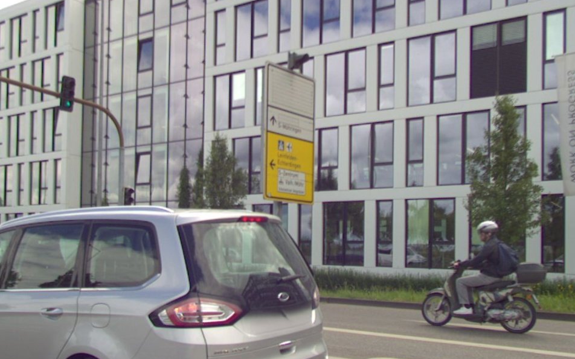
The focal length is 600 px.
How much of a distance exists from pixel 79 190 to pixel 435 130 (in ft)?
79.6

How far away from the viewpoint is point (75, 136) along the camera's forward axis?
3988 centimetres

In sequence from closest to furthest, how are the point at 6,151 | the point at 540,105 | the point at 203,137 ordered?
the point at 540,105 → the point at 203,137 → the point at 6,151

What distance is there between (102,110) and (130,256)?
49.3 ft

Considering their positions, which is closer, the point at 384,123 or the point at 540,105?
the point at 540,105

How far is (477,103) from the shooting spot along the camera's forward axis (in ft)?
86.1

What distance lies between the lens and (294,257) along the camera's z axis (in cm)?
440

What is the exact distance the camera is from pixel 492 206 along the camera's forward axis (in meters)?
19.7

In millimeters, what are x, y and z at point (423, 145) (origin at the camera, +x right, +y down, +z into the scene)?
(5804, -1407, 27076)

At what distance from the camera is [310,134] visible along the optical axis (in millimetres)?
17153

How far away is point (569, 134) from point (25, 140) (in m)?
35.1

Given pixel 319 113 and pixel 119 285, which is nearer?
pixel 119 285

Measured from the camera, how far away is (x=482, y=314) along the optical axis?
31.4 feet

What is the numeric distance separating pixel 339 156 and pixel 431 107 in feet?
15.2

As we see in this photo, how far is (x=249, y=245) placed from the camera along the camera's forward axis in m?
4.10

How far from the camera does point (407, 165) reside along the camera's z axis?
2767 centimetres

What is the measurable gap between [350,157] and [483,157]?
941 centimetres

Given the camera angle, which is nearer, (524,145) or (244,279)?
(244,279)

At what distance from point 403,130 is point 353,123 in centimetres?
244

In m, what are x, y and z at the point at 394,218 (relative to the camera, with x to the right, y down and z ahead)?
(5.80, 2.14, 33.70)

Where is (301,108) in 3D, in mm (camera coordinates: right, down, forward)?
(337, -1868, 16919)

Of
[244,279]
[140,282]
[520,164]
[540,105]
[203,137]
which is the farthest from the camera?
[203,137]

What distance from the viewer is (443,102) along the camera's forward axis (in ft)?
88.8
